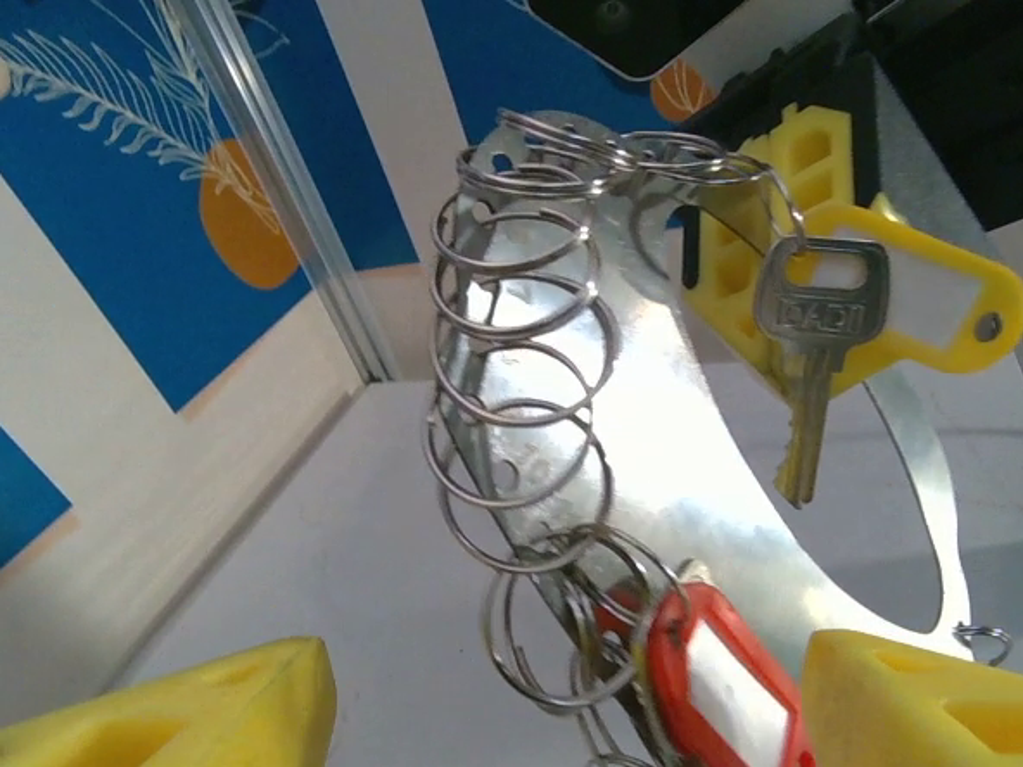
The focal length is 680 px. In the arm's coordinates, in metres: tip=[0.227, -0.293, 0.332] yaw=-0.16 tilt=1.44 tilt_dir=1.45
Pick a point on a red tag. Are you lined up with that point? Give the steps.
Red tag: at (735, 700)
Spot straight below the gripper: (565, 666)
Gap right in the picture ≈ 0.022 m
Gap up in the picture ≈ 0.002 m
Picture right, in the arm's axes = (cos(yaw), sin(yaw)) = (cos(-0.16), sin(-0.16)) = (0.987, -0.159)
Picture up, in the arm's axes = (-sin(yaw), cos(yaw)) = (0.159, 0.987)
Move = gap right × picture right + gap up × picture up = 0.022 × (0.987, -0.159) + 0.002 × (0.159, 0.987) = (0.022, -0.002) m
Target = tip + move = (0.227, -0.293) + (0.022, -0.002) = (0.249, -0.295) m
Length of the move = √(0.022² + (-0.002)²) = 0.022 m
Lined up (within 0.02 m)? 0.022 ≥ 0.02, so no
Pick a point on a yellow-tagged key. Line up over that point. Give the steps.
Yellow-tagged key: at (813, 318)
Spot straight below the gripper: (565, 666)
Gap right in the picture ≈ 0.054 m
Gap up in the picture ≈ 0.063 m
Picture right, in the arm's axes = (cos(yaw), sin(yaw)) = (cos(-0.16), sin(-0.16)) = (0.987, -0.159)
Picture up, in the arm's axes = (-sin(yaw), cos(yaw)) = (0.159, 0.987)
Move = gap right × picture right + gap up × picture up = 0.054 × (0.987, -0.159) + 0.063 × (0.159, 0.987) = (0.063, 0.054) m
Target = tip + move = (0.227, -0.293) + (0.063, 0.054) = (0.290, -0.239) m
Length of the move = √(0.063² + 0.054²) = 0.083 m
Lined up before the move (within 0.02 m)? 0.083 ≥ 0.02, so no
